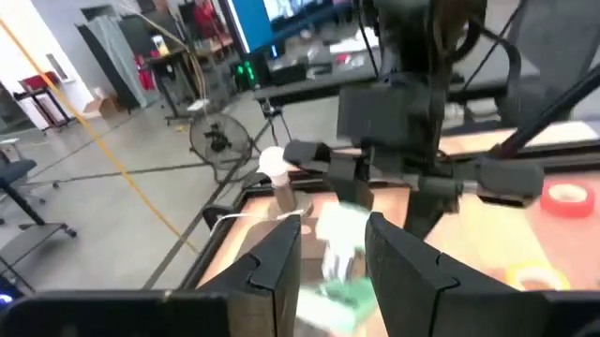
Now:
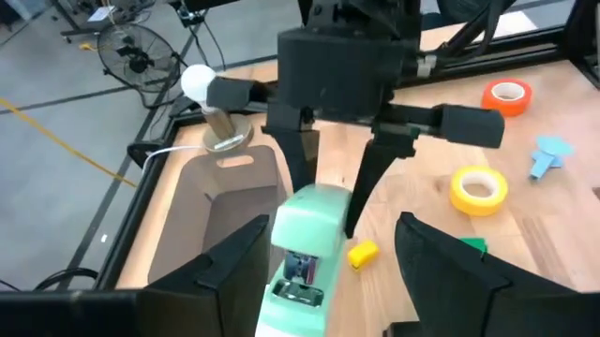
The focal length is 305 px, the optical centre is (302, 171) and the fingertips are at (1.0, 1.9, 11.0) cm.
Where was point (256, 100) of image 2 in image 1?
[321, 159]
